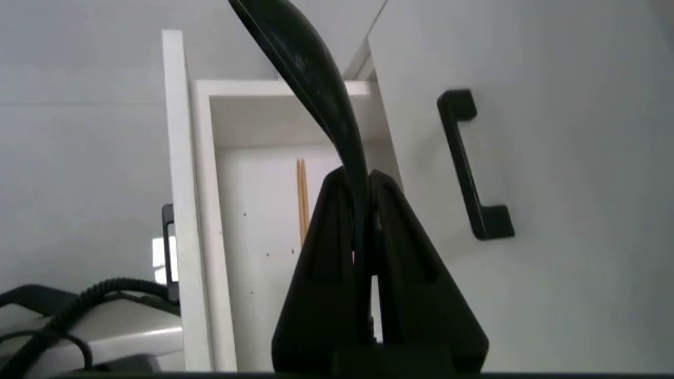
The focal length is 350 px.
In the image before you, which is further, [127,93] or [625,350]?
[127,93]

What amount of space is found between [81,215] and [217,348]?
636mm

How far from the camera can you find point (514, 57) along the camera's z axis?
0.196 metres

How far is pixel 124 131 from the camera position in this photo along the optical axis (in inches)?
30.89

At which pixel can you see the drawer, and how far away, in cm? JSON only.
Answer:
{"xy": [179, 157], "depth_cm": 28.0}

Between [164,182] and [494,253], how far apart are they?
29.06 inches

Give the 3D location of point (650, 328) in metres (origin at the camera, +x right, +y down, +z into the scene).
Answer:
(0.137, 0.060, 0.146)

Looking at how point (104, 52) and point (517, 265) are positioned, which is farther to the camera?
point (104, 52)

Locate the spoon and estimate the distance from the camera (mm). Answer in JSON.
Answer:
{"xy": [305, 74], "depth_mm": 85}

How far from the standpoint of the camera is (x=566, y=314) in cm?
18.1

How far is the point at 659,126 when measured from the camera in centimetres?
13.4

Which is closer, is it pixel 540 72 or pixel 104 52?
pixel 540 72

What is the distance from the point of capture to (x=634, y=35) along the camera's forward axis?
139 mm

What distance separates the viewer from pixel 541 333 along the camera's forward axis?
0.647ft

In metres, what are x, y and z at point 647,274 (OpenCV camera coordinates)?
(0.134, 0.036, 0.145)

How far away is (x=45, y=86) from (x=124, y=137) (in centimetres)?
21.4

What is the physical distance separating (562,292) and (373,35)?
0.941ft

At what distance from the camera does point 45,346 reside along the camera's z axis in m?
0.451

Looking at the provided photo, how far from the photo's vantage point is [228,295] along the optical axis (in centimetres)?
29.5
